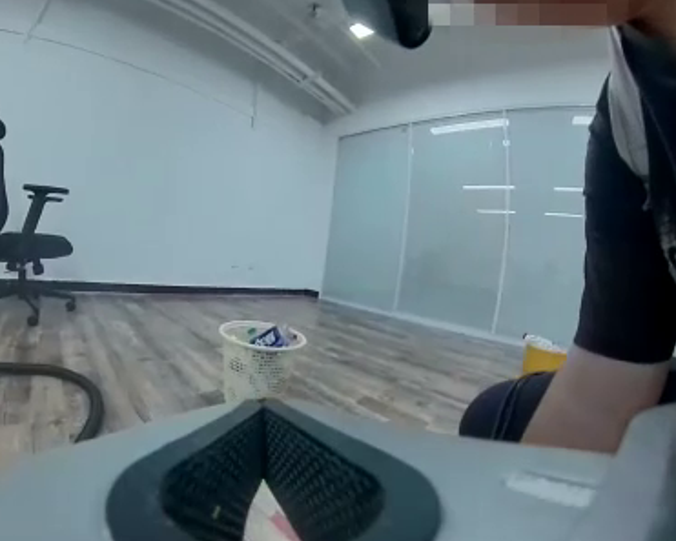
**Of the white wastebasket at column 259, row 352 and the empty office chair at column 37, row 246, which lies nearer to the camera?**
The white wastebasket, by the look of it.

**Could you work out the distance between point column 354, row 144 and point column 219, row 19?**
It's about 246 cm.

**Looking at this photo, is point column 392, row 288 farther from the camera than point column 137, row 112? Return a boolean.**
true

**Is point column 153, row 234 further away from the camera than point column 365, row 113? Return a boolean.**
false

**i need the depth for point column 219, row 19**
Maybe 191 cm.

**What's the camera's distance to point column 354, row 144?**
Point column 354, row 144 sits about 395 cm away.

**Checking: how far is point column 381, row 51 from my camera right now?**
Point column 381, row 51 sits about 339 cm away.

**how far the white wastebasket at column 259, row 352 from the empty office chair at column 37, row 246**
Somewhere around 145 cm.

